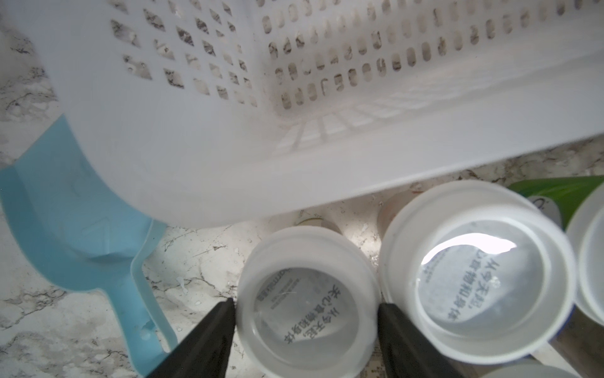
- What depth would a depth sensor at the camera report for the pale blue scoop at (74,229)?
- ~18.3 centimetres.
- Is the target, the pale blue scoop at (74,229), left or right of where the fingers are?
- Left.
